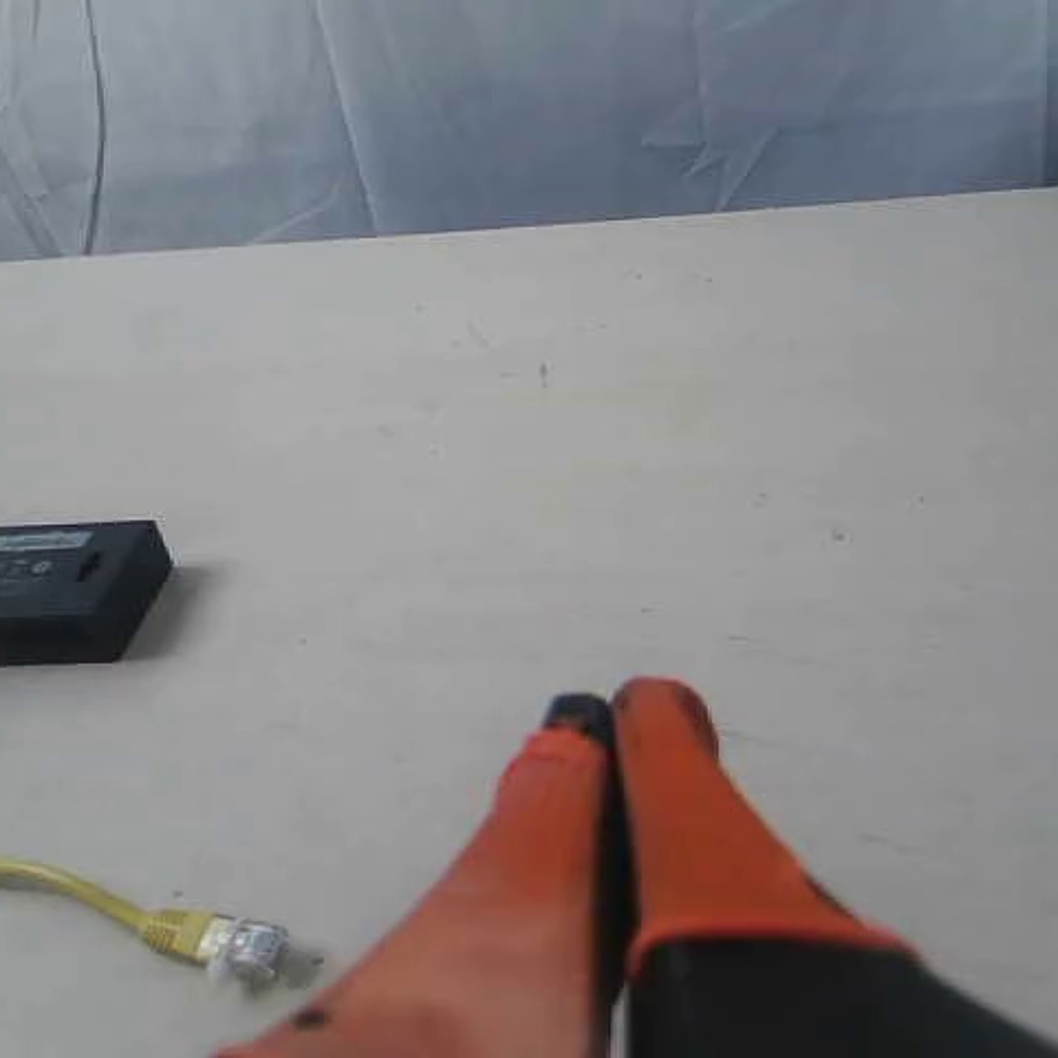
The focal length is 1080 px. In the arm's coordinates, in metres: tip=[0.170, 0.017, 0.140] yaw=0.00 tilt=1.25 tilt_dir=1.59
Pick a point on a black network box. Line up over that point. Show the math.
Black network box: at (36, 587)
Going straight down, the gripper lands: below the image
Gap right in the image ≈ -0.209 m
Gap up in the image ≈ 0.209 m
Image right, in the arm's axes = (cos(yaw), sin(yaw)) = (cos(0.00), sin(0.00)) = (1.000, 0.000)
Image up, in the arm's axes = (-sin(yaw), cos(yaw)) = (0.000, 1.000)
Move = gap right × image right + gap up × image up = -0.209 × (1.000, 0.000) + 0.209 × (0.000, 1.000) = (-0.209, 0.209) m
Target = tip + move = (0.170, 0.017) + (-0.209, 0.209) = (-0.039, 0.226) m
Distance to move = √((-0.209)² + 0.209²) = 0.296 m
Lined up before the move (within 0.02 m)? 0.296 ≥ 0.02, so no
